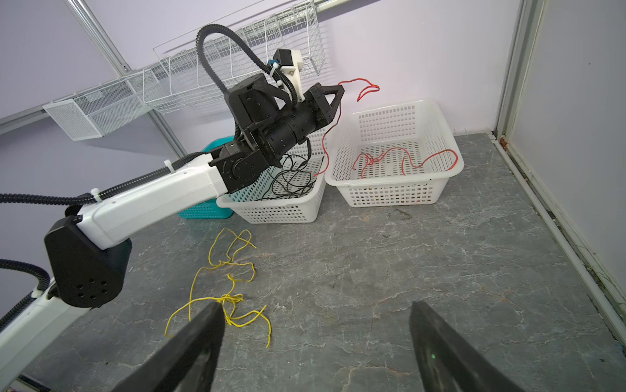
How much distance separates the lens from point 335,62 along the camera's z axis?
637mm

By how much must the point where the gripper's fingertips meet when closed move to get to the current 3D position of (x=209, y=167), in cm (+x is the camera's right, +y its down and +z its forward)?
(-15.2, -7.8, 21.9)

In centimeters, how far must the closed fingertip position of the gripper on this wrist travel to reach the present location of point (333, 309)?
31.3

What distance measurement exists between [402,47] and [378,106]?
15.1 centimetres

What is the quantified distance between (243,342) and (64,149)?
77.2cm

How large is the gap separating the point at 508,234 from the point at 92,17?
1.270m

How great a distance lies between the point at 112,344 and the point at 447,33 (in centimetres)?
98.5

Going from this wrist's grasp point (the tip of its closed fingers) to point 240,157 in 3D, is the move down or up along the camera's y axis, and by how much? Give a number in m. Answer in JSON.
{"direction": "up", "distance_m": 0.094}

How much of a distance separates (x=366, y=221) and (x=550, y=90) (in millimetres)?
442

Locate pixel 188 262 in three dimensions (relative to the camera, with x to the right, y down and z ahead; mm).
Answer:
(-326, 176, 557)

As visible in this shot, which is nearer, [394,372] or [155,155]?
[394,372]

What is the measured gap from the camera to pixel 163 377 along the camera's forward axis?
0.208ft

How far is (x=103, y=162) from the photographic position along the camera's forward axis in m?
0.736

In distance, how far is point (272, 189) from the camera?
2.229 ft

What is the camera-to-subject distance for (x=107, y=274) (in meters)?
0.279

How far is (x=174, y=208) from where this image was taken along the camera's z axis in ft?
1.007

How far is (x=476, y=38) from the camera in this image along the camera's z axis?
529 mm

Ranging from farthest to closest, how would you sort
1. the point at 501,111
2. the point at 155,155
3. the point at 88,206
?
the point at 155,155 → the point at 501,111 → the point at 88,206

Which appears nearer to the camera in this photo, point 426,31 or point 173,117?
point 426,31

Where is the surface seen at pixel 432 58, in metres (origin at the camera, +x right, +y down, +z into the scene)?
(0.304, -0.318, 0.576)

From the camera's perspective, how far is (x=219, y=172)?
0.320m

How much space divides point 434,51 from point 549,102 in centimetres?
26.7

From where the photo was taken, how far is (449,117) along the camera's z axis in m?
0.648

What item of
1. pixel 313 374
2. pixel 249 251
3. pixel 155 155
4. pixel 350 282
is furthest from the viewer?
pixel 155 155

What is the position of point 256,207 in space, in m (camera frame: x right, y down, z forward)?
(-0.129, 0.040, 0.474)

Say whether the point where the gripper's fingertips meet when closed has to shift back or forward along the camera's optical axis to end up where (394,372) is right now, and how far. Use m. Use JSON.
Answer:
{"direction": "forward", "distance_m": 0.197}

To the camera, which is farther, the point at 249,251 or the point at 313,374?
the point at 249,251
